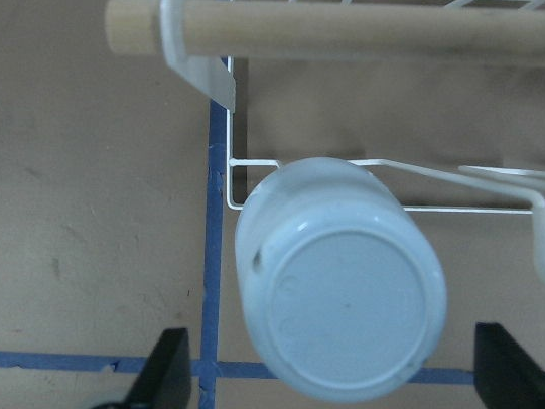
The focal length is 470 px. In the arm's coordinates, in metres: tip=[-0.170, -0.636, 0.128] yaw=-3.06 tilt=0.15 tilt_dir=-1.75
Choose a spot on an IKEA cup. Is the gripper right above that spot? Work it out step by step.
IKEA cup: at (342, 313)
Spot straight below the gripper: (328, 335)
Gap right in the image ~ 0.000 m
Gap up in the image ~ 0.017 m
Image right, in the arm's axes = (cos(yaw), sin(yaw)) = (cos(-3.06), sin(-3.06)) = (-0.997, -0.082)
Image up, in the arm's axes = (-sin(yaw), cos(yaw)) = (0.082, -0.997)
Move = gap right * image right + gap up * image up = 0.000 * (-0.997, -0.082) + 0.017 * (0.082, -0.997) = (0.001, -0.017) m
New position = tip + move = (-0.170, -0.636) + (0.001, -0.017) = (-0.169, -0.653) m
Length of the move = sqrt(0.001**2 + (-0.017)**2) = 0.017 m
Lined up (within 0.02 m)? 0.017 < 0.02, so yes
